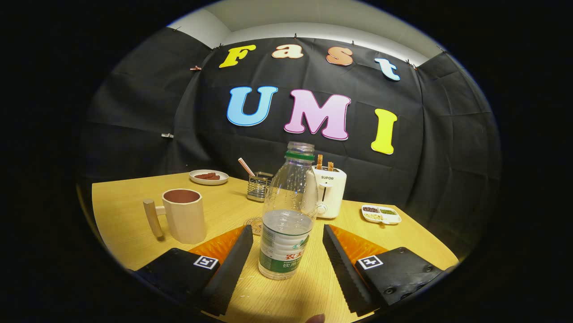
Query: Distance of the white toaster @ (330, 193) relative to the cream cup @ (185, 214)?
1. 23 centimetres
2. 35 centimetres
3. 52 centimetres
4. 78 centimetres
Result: 2
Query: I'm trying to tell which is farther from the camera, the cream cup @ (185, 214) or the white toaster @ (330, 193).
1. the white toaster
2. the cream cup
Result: 1
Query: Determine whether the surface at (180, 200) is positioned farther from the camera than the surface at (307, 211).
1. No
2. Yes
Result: 2
